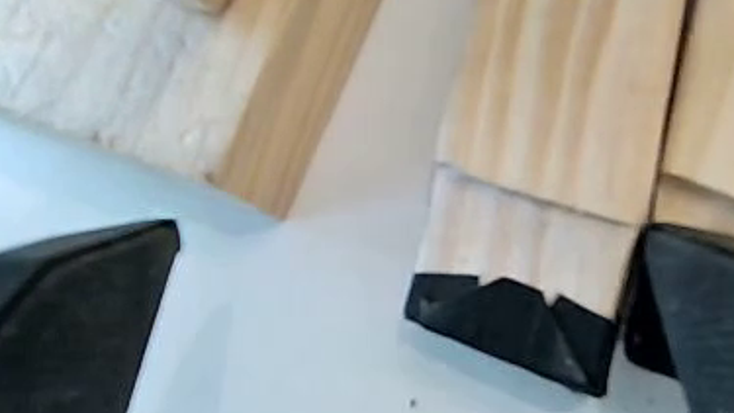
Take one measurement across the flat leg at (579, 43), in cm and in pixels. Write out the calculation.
Actual size: about 3.6 cm
Endpoints: (471, 24), (674, 61)
Size in the image = sqrt((674 - 471)^2 + (61 - 24)^2) = 206 px
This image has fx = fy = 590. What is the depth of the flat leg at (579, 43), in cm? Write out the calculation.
Distance = focal length * actual size / size in the image = 590 * 3.6 / 206 = 10.3 cm
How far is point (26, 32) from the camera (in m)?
0.131
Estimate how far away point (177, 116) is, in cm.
11.2
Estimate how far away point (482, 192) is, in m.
0.108
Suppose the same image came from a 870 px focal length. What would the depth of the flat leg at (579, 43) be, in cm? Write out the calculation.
Distance = focal length * actual size / size in the image = 870 * 3.6 / 206 = 15.2 cm
